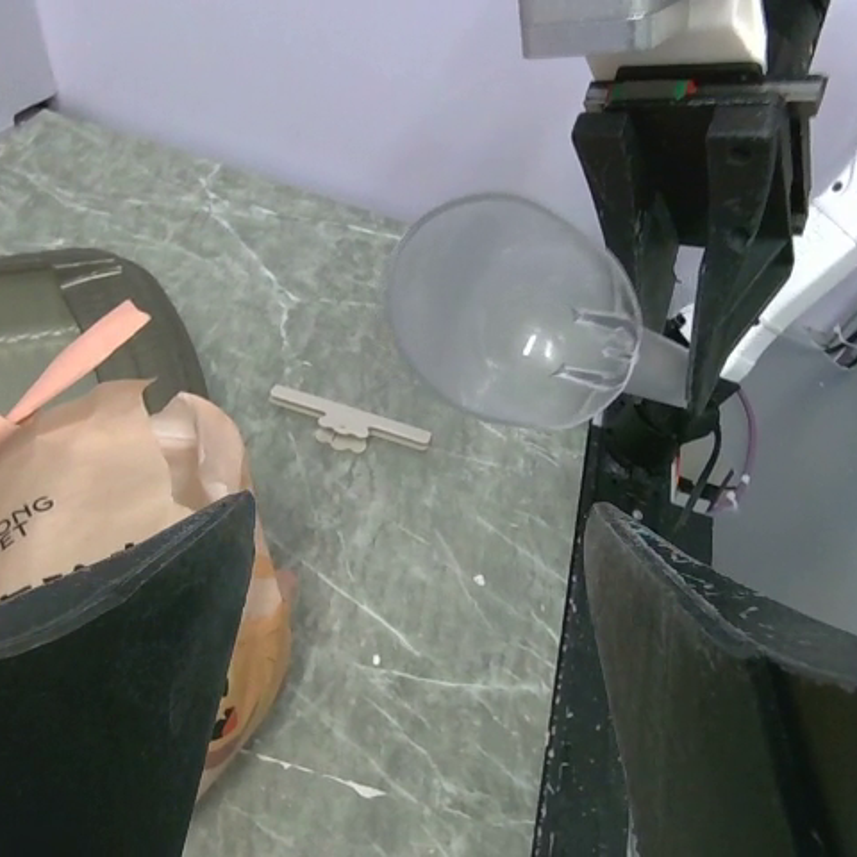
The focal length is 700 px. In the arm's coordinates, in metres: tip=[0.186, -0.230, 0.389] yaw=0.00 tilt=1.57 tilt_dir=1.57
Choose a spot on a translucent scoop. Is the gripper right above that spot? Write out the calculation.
Translucent scoop: pixel (513, 313)
Going straight down, the gripper lands at: (330, 833)
Error right in the picture ≈ 0.029 m
Error up in the picture ≈ 0.089 m
Picture right, in the arm's axes = (cos(yaw), sin(yaw)) = (cos(0.00), sin(0.00)) = (1.000, 0.000)
Picture up, in the arm's axes = (-sin(yaw), cos(yaw)) = (0.000, 1.000)
Move = error right × picture right + error up × picture up = 0.029 × (1.000, 0.000) + 0.089 × (0.000, 1.000) = (0.029, 0.089) m
New position = tip + move = (0.186, -0.230) + (0.029, 0.089) = (0.215, -0.141) m
Length of the move = √(0.029² + 0.089²) = 0.094 m
Lined up (within 0.02 m)? 0.094 ≥ 0.02, so no
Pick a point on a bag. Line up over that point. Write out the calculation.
Bag: pixel (33, 495)
Going straight down, the gripper lands at: (330, 833)
Error right in the picture ≈ -0.141 m
Error up in the picture ≈ 0.074 m
Picture right, in the arm's axes = (cos(yaw), sin(yaw)) = (cos(0.00), sin(0.00)) = (1.000, 0.000)
Picture up, in the arm's axes = (-sin(yaw), cos(yaw)) = (0.000, 1.000)
Move = error right × picture right + error up × picture up = -0.141 × (1.000, 0.000) + 0.074 × (0.000, 1.000) = (-0.141, 0.074) m
New position = tip + move = (0.186, -0.230) + (-0.141, 0.074) = (0.045, -0.156) m
Length of the move = √((-0.141)² + 0.074²) = 0.159 m
Lined up already (within 0.02 m)? 0.159 ≥ 0.02, so no
